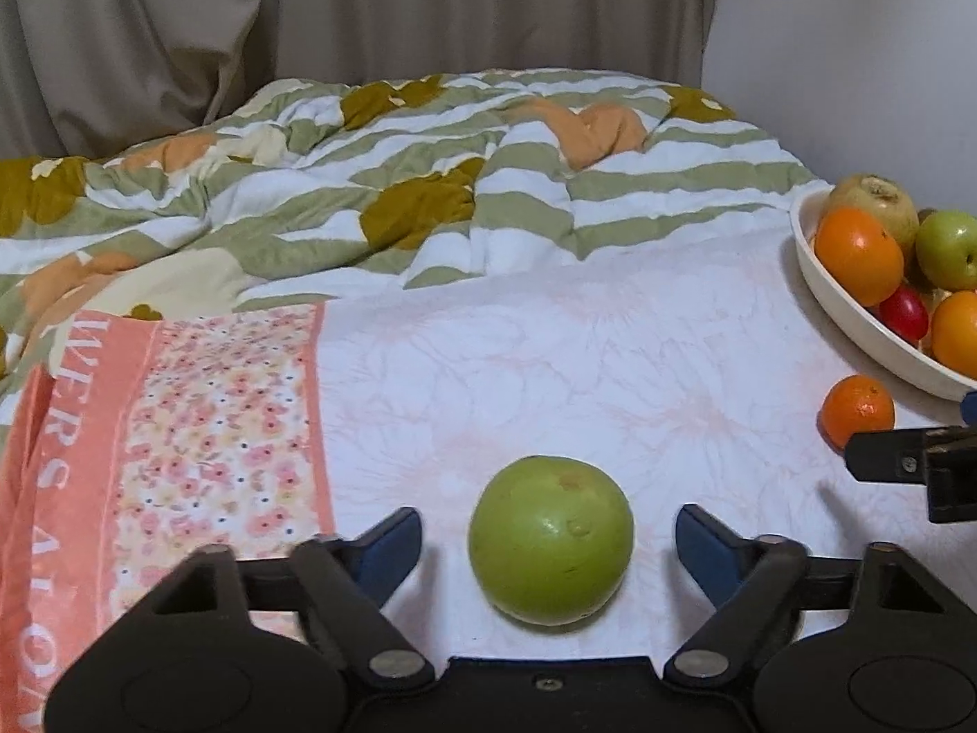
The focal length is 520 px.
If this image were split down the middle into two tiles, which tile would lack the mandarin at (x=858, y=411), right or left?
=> Left
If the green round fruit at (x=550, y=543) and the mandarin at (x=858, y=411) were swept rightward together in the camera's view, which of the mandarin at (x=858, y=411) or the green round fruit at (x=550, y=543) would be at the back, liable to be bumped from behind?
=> The green round fruit
